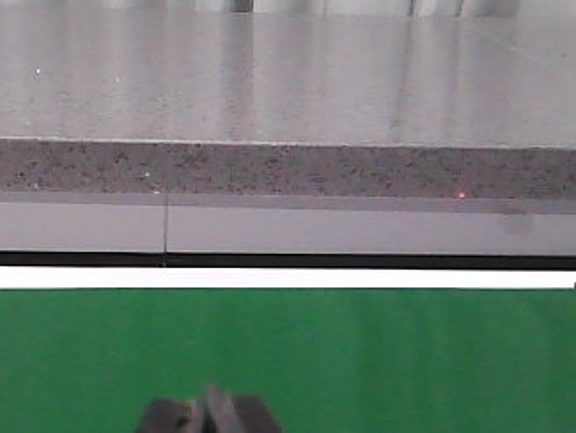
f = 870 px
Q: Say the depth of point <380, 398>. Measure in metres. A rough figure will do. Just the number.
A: 0.36
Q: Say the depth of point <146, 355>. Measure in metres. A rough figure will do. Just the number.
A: 0.38
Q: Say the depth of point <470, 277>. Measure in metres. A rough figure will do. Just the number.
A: 0.65
